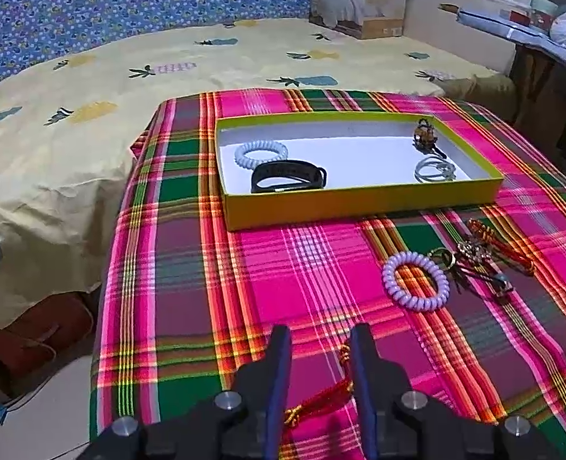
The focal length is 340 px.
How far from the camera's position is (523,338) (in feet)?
0.636

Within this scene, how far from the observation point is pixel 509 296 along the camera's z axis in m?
0.226

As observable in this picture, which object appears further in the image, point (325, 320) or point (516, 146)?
point (516, 146)

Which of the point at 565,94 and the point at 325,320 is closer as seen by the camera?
the point at 325,320

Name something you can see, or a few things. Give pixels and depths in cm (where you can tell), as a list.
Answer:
- pale coil band [260, 153]
- small dark charm [426, 135]: 37.5 cm
- yellow-rimmed tray [356, 202]: 27.3 cm
- black wristband [288, 177]
- bench [190, 253]: 24.7 cm

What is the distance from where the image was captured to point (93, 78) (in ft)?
2.695

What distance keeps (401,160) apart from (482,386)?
0.263 metres

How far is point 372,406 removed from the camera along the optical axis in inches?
2.88

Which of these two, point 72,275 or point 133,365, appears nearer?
point 133,365

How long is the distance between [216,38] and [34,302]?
1141 mm

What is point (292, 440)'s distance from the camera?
151 millimetres

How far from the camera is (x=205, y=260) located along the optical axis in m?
0.243

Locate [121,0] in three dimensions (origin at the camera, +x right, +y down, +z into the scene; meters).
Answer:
(-0.662, -0.905, 1.020)

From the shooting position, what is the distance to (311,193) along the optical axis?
0.847ft

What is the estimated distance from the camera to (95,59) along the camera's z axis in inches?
38.27

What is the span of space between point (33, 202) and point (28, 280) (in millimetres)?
140

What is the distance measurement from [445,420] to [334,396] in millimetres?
118

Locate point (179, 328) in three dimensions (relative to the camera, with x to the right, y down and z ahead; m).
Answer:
(-0.066, 0.060, 0.200)
